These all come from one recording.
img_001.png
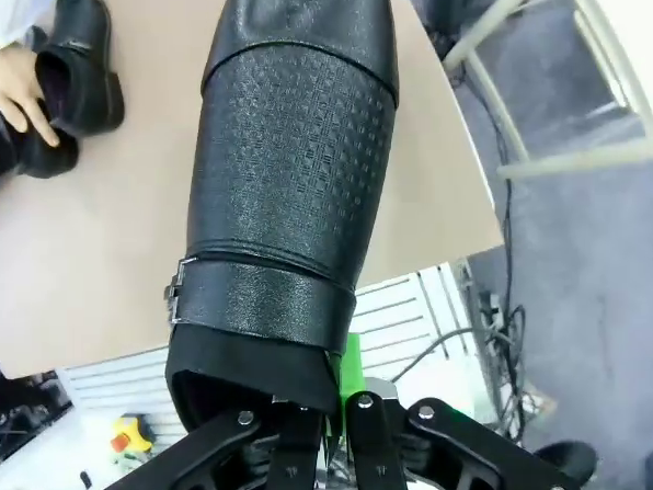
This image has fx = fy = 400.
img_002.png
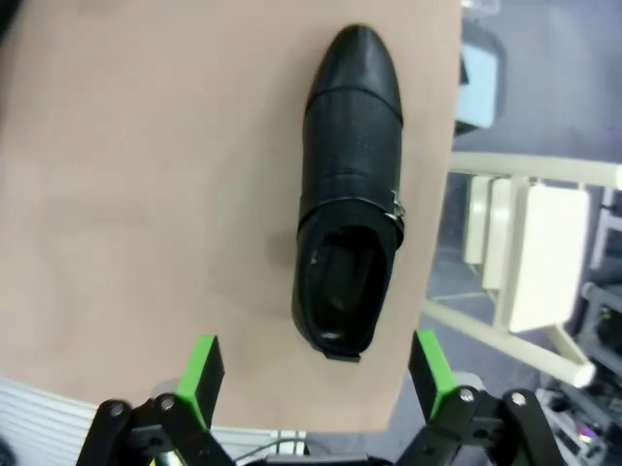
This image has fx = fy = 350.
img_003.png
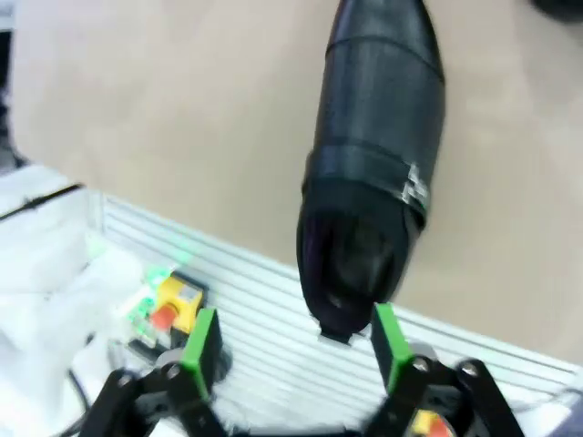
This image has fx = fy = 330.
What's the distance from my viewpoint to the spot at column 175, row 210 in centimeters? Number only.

34.4

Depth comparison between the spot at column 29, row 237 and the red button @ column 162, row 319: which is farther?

spot at column 29, row 237

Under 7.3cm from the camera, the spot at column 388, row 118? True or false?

false

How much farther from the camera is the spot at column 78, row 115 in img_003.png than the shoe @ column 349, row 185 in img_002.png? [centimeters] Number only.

11.1

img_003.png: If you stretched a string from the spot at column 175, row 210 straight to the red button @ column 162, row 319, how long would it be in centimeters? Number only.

24.8

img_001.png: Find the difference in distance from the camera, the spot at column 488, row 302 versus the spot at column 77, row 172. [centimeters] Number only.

72.5

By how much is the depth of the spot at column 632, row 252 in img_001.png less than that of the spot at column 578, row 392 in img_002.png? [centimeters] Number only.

38.4

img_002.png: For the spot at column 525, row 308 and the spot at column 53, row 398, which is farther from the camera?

spot at column 525, row 308

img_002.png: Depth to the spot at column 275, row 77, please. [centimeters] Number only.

28.8

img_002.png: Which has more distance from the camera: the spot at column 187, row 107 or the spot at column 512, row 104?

spot at column 512, row 104

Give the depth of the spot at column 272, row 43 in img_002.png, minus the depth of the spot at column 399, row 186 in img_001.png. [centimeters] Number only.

-11.5

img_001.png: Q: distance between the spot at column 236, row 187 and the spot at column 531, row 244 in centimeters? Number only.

126.5

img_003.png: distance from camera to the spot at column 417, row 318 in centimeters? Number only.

44.8

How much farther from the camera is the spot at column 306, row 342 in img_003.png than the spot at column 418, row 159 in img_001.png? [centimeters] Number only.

15.6

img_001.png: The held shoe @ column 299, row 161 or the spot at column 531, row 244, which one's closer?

held shoe @ column 299, row 161

